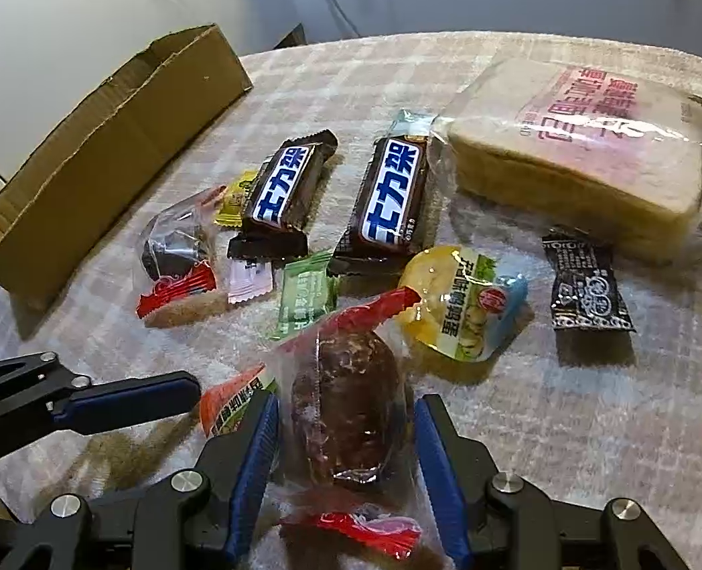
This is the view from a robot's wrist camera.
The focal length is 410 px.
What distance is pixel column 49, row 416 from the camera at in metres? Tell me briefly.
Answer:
About 0.12 metres.
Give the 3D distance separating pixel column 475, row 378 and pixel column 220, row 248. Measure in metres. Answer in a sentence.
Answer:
My estimate is 0.14 metres.
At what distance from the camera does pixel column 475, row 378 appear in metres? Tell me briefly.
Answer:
Roughly 0.13 metres.
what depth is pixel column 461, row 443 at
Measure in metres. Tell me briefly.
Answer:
Around 0.09 metres.
